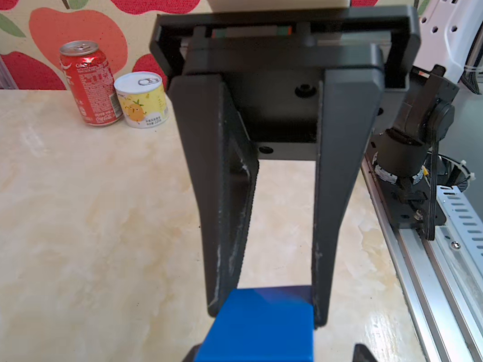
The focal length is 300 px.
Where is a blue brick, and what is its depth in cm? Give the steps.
Location: (255, 357)
Edges: (197, 355), (312, 351)
Apparent size = sqrt((312 - 197)^2 + (355 - 351)^2) = 115 px
Physical size ≈ 3.0 cm
Distance from the camera = focal length * physical size / apparent size = 300 * 3.0 / 115 = 7.8 cm
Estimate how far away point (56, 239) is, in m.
0.354
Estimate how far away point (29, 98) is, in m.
0.591
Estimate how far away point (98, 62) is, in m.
0.468
